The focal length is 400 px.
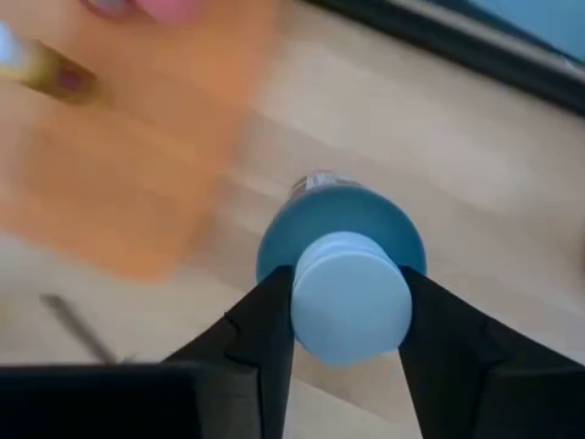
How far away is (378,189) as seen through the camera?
323 mm

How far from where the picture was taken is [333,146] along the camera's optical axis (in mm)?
327

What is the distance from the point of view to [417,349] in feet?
0.28

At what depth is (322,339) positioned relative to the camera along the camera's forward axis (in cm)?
9.1

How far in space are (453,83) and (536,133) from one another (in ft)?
0.26

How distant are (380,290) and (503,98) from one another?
0.964 ft

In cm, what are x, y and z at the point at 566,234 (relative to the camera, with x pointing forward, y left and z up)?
(30.7, -22.1, -1.2)

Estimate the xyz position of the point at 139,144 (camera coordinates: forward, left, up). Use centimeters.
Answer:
(34.4, 13.1, 6.4)

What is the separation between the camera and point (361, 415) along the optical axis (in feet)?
1.07

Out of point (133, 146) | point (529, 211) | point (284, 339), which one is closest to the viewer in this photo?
point (284, 339)

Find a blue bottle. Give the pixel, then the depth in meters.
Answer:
(343,274), 0.088 meters

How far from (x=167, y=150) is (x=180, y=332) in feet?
0.51

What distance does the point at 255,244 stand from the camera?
334 millimetres

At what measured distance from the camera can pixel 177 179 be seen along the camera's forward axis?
1.118 feet

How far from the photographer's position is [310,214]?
111 mm

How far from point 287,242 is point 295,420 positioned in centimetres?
27.3

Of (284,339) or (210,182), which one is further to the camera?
(210,182)

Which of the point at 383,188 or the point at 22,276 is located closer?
the point at 383,188
